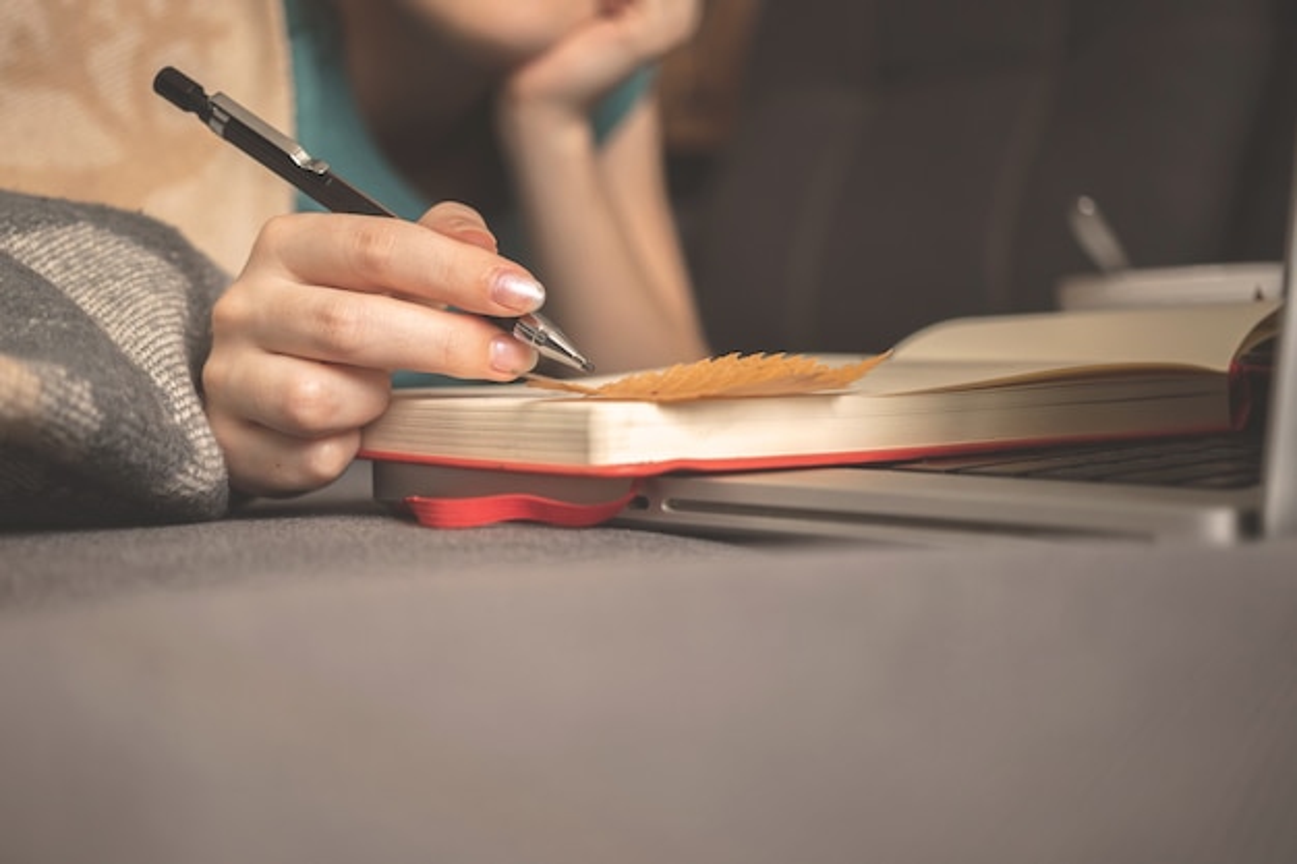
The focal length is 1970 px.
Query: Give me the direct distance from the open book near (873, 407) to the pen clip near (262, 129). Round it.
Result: 21 cm.
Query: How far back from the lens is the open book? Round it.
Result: 54 cm.
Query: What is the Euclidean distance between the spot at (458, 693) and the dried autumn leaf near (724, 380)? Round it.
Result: 15 cm.
